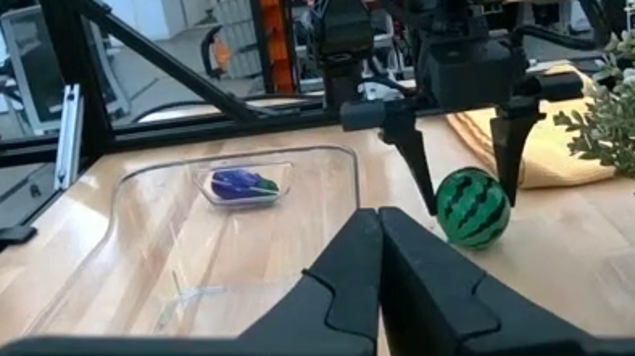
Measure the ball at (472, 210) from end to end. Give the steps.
Physical span ~ 6.0 cm
Edge pixels: (451, 172), (491, 242)
Apparent span = sqrt((491 - 451)**2 + (242 - 172)**2) = 81 px
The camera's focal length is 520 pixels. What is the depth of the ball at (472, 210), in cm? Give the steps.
Depth = focal length * physical span / apparent span = 520 * 6.0 / 81 = 38.5 cm
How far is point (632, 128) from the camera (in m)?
0.264
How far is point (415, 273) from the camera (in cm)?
7.5
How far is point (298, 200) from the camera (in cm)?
52.4
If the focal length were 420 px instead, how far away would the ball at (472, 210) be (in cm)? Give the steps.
Depth = focal length * physical span / apparent span = 420 * 6.0 / 81 = 31.1 cm
